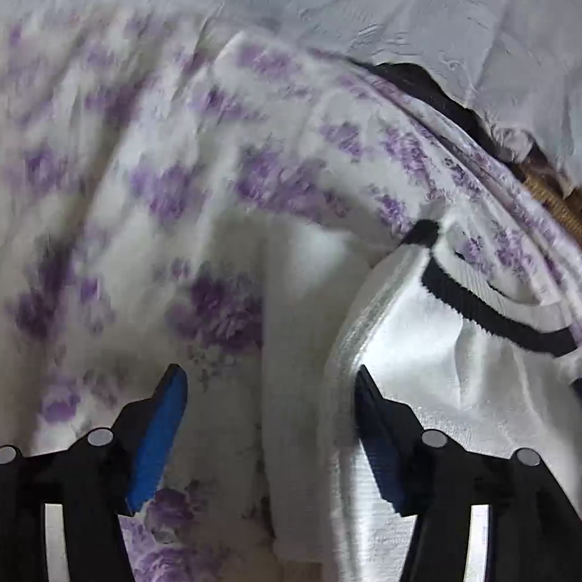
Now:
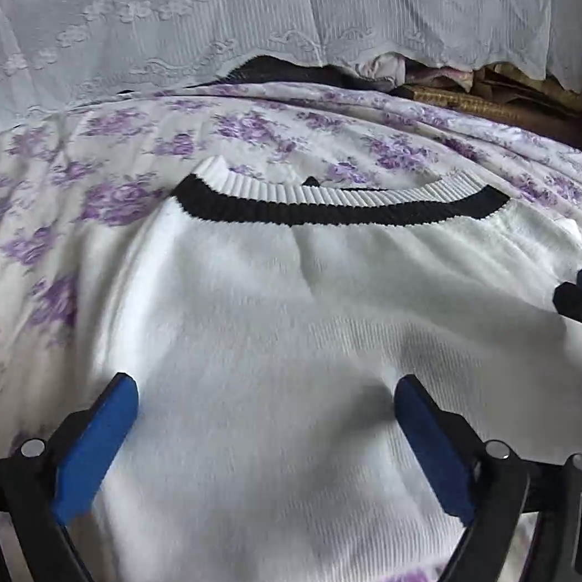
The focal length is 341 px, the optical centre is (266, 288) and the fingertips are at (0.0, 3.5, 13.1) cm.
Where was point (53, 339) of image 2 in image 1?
[213, 369]
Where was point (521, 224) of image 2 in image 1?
[575, 373]
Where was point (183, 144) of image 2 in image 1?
[351, 140]
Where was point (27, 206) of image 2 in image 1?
[156, 122]
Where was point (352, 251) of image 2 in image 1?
[486, 362]
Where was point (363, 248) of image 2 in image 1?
[493, 362]
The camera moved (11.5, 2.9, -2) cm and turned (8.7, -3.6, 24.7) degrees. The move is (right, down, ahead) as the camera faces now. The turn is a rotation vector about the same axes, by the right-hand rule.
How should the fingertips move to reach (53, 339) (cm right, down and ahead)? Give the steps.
In image 1: (213, 369)
Lens distortion: too large to triangulate
Depth by eye ~ 15.1 cm
Right of the camera ~ -11.0 cm
Down from the camera ~ 2.6 cm
From the fingertips = (right, down, depth) - fingertips = (-11.0, 2.6, 15.1) - (0.0, 3.5, 13.1) = (-11.0, -0.9, 2.0) cm
Is that point where the fingertips would close? no
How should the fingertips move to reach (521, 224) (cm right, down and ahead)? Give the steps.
In image 1: (575, 373)
Lens distortion: too large to triangulate
Depth by eye ~ 21.4 cm
Right of the camera ~ 20.6 cm
Down from the camera ~ -5.2 cm
From the fingertips = (right, down, depth) - fingertips = (20.6, -5.2, 21.4) - (0.0, 3.5, 13.1) = (20.6, -8.7, 8.3) cm
Is that point where the fingertips would close? no
